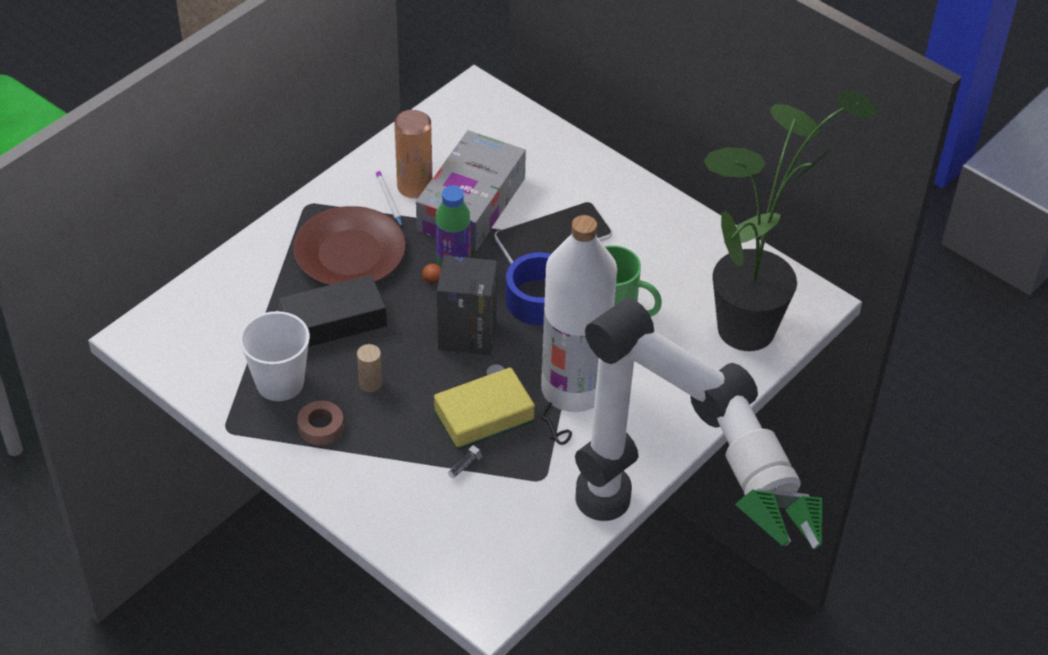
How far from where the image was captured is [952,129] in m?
3.907

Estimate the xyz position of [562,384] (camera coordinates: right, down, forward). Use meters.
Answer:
(0.050, 0.074, 2.413)

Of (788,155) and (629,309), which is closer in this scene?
(629,309)

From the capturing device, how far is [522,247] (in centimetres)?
263.4

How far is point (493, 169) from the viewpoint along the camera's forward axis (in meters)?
2.663

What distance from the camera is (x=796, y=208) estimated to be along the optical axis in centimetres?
272.3

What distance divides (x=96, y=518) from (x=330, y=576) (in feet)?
1.515

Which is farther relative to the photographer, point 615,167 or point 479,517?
point 615,167

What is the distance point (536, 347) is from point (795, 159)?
0.450 meters

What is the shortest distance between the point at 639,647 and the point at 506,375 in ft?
3.221

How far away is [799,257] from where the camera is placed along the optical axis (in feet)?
9.130

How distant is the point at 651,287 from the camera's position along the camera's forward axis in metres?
2.491

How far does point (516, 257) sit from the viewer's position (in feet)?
8.600

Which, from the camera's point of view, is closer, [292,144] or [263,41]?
[263,41]

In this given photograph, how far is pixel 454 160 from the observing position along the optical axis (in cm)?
267.5

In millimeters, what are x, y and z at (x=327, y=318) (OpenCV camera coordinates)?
(-265, -12, 2496)

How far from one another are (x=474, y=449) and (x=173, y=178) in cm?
71.3
